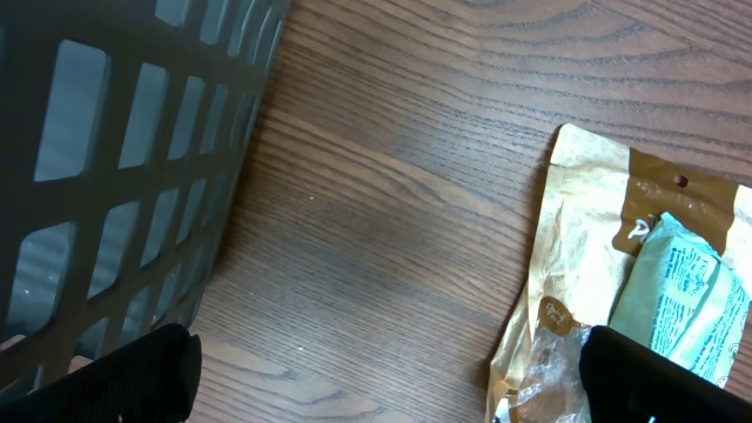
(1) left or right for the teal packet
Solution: right
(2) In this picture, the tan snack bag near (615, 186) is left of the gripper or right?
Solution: right
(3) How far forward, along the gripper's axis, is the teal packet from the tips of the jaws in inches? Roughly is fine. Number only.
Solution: 3
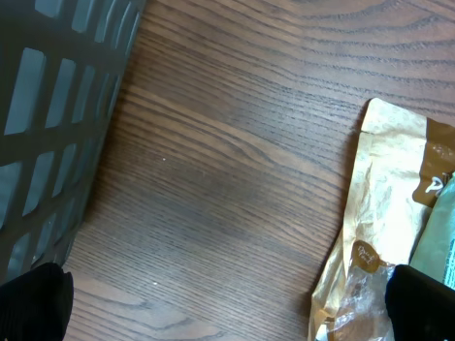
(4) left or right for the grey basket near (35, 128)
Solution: left
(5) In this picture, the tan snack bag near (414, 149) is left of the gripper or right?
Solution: right
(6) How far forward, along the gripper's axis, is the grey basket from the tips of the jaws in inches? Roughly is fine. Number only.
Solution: 2
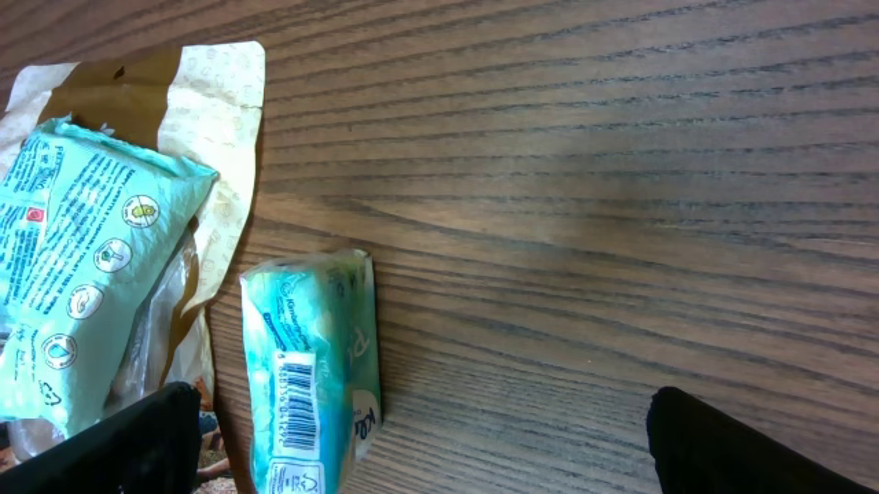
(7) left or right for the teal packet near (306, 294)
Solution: left
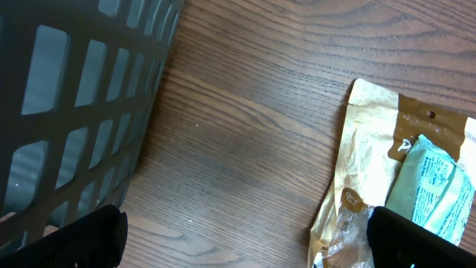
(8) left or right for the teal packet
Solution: right
